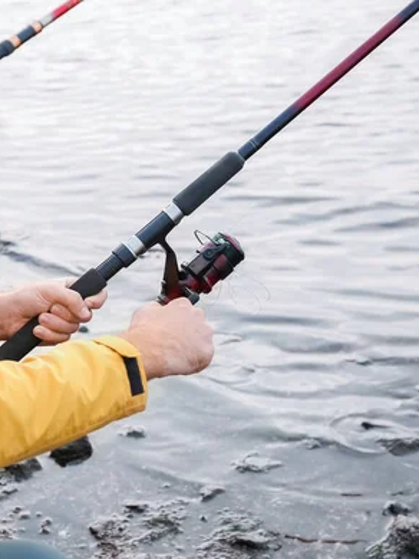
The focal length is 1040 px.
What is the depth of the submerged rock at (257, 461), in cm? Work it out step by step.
Opposite edges: (233, 463), (282, 463)
Actual size ≈ 21.9 cm
Apparent size = 282 - 233 = 49 px
Distance from the camera = focal length · actual size / apparent size = 1040 · 21.9 / 49 = 464.8 cm
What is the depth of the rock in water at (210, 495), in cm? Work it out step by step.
Opposite edges: (199, 497), (223, 488)
Actual size ≈ 11.3 cm
Apparent size = √((223 - 199)² + (497 - 488)²) = 26 px
Distance from the camera = focal length · actual size / apparent size = 1040 · 11.3 / 26 = 452.0 cm
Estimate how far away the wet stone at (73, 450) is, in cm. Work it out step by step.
Opposite edges: (54, 461), (91, 445)
Actual size ≈ 18.9 cm
Apparent size = √((91 - 54)² + (461 - 445)²) = 40 px
Distance from the camera = focal length · actual size / apparent size = 1040 · 18.9 / 40 = 491.4 cm
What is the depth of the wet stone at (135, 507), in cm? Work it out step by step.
Opposite edges: (124, 506), (149, 506)
Actual size ≈ 10.9 cm
Apparent size = 149 - 124 = 25 px
Distance from the camera = focal length · actual size / apparent size = 1040 · 10.9 / 25 = 453.4 cm
